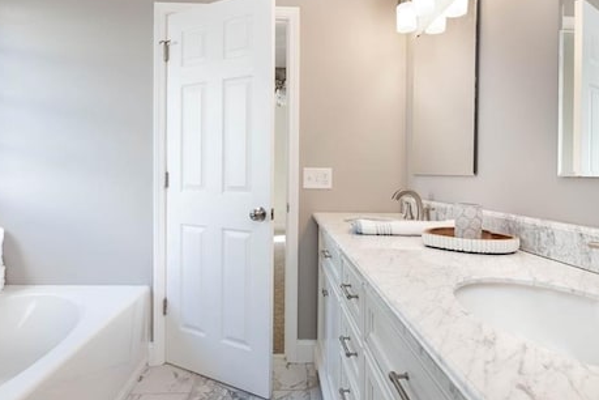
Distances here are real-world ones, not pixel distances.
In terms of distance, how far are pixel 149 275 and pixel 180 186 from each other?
58 centimetres

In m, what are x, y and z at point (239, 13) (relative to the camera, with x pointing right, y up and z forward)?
(-0.31, 0.94, 1.71)

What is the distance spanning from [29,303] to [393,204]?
2133 mm

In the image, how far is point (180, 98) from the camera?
6.23 feet

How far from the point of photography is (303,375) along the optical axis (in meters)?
1.88

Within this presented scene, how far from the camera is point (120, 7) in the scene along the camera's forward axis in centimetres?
196

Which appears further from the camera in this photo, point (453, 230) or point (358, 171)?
point (358, 171)

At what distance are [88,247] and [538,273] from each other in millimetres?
2185

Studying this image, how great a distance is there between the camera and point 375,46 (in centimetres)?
203

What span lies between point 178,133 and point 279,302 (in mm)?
1663

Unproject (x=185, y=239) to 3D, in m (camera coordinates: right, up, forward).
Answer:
(-0.65, -0.23, 1.93)

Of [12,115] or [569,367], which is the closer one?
[569,367]

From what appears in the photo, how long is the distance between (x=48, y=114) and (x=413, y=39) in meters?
2.16

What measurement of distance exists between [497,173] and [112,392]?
1916 millimetres

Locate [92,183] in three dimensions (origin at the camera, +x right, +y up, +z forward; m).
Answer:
(-1.23, 0.10, 1.99)

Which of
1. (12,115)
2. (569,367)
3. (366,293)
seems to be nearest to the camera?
(569,367)

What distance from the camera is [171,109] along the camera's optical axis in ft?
6.33

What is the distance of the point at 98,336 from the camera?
148 centimetres

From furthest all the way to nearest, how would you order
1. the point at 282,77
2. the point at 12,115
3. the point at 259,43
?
the point at 282,77
the point at 12,115
the point at 259,43

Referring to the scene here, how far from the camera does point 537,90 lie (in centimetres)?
106

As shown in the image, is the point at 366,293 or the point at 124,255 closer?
the point at 366,293

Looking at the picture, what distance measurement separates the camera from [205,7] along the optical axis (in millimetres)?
1821

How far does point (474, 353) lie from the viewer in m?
0.43
